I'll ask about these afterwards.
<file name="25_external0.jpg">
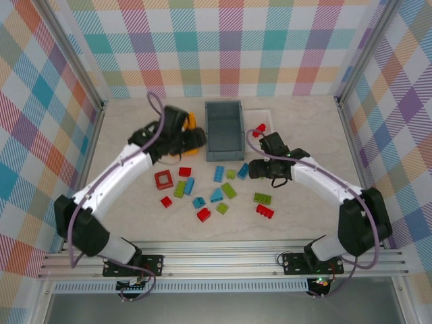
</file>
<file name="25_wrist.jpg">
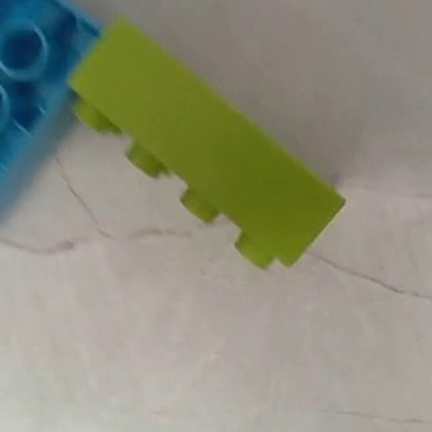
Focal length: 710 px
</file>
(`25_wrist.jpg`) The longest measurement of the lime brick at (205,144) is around 0.06 m.
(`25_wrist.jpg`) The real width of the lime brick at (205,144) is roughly 0.02 m.
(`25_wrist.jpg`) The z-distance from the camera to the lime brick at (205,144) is 0.15 m.
